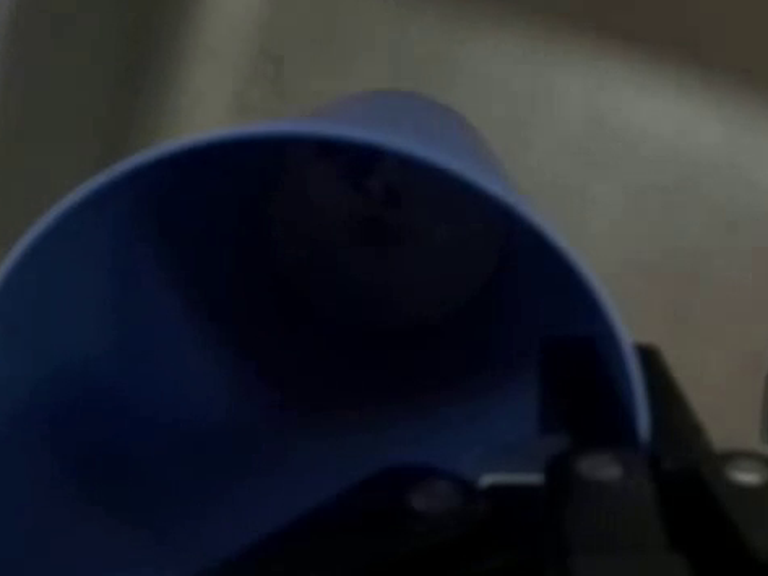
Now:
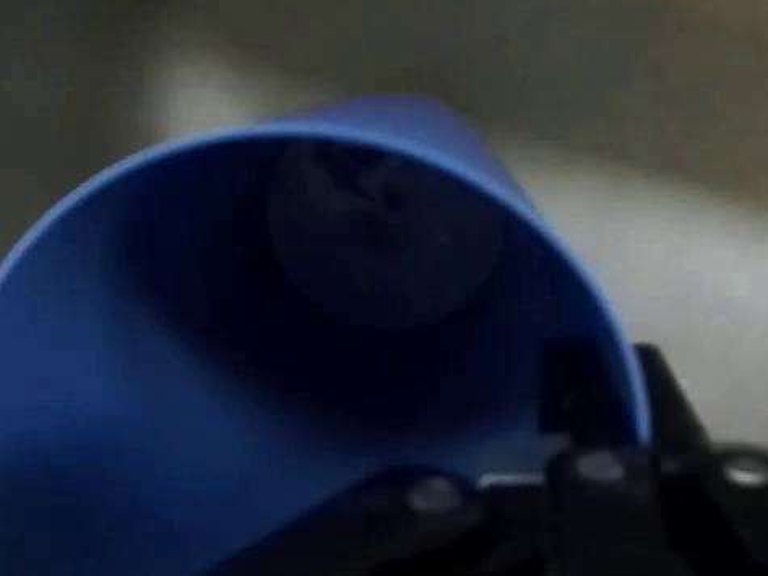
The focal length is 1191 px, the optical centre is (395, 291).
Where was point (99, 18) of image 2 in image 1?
out of view
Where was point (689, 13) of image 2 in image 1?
out of view
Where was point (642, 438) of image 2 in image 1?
on the gripper
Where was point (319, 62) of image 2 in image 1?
out of view
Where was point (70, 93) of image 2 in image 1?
out of view
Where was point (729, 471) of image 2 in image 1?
on the gripper
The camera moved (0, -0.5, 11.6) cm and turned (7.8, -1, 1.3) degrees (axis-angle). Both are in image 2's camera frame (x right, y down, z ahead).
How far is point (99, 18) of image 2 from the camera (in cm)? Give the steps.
In image 1: out of view, so can't triangulate
Depth by eye ~ 29.7 cm
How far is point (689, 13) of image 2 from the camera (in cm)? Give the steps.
In image 1: out of view, so can't triangulate
Depth by eye ~ 33.5 cm
